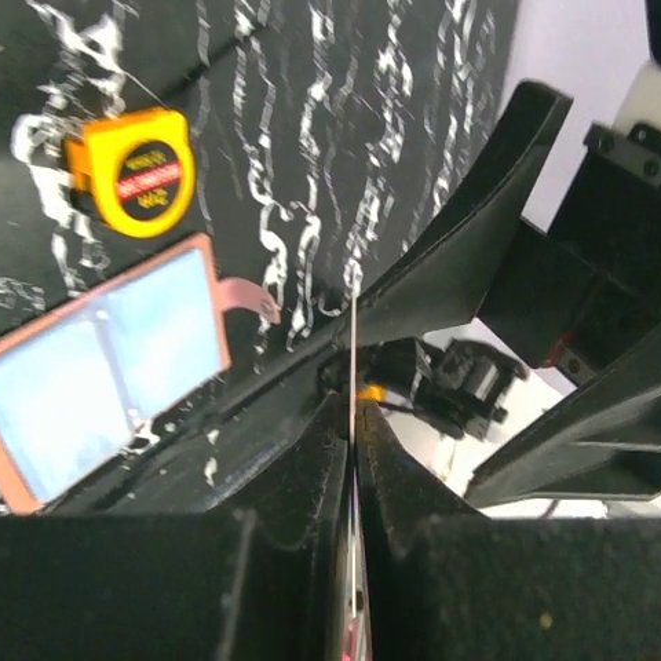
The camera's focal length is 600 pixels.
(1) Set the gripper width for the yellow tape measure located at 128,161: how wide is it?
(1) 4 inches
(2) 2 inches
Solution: (2)
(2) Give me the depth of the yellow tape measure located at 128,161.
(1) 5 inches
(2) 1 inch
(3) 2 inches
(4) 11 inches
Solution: (4)
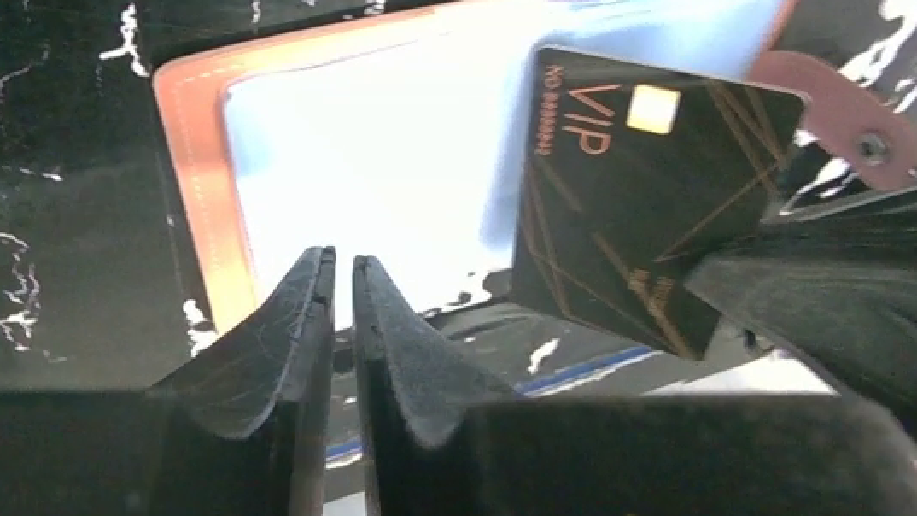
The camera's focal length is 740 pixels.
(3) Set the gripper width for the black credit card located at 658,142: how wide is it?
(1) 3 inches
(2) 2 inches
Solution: (2)
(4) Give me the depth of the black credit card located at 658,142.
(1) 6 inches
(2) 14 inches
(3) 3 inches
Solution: (1)
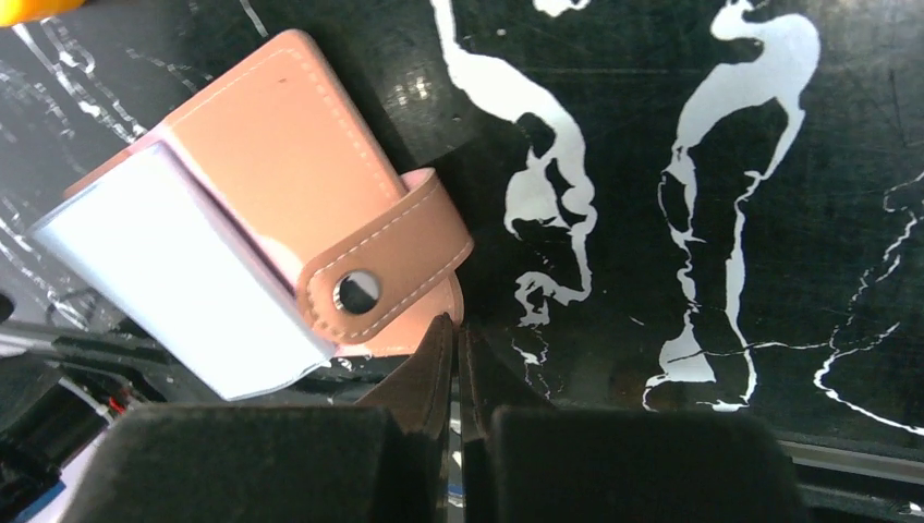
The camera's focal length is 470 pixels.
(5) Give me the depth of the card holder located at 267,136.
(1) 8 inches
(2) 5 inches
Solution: (2)
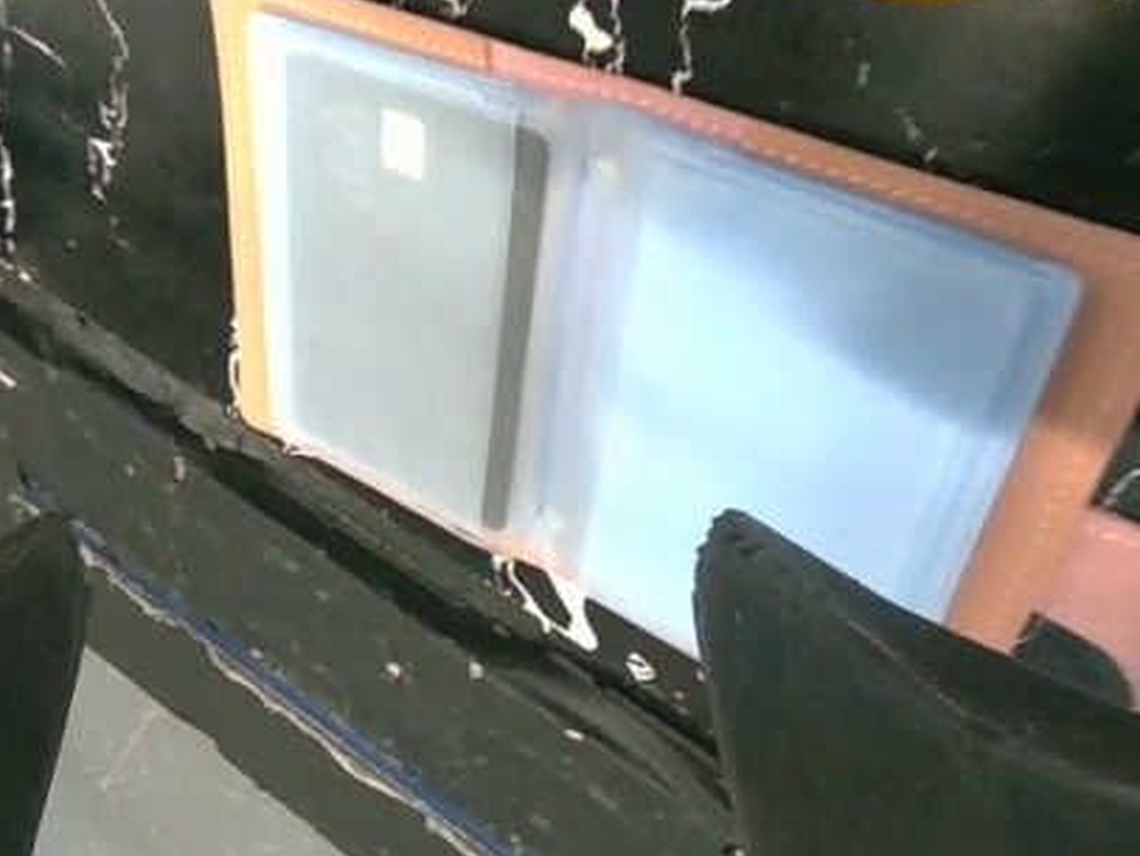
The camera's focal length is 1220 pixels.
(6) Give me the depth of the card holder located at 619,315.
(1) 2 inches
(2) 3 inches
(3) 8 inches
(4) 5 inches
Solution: (3)
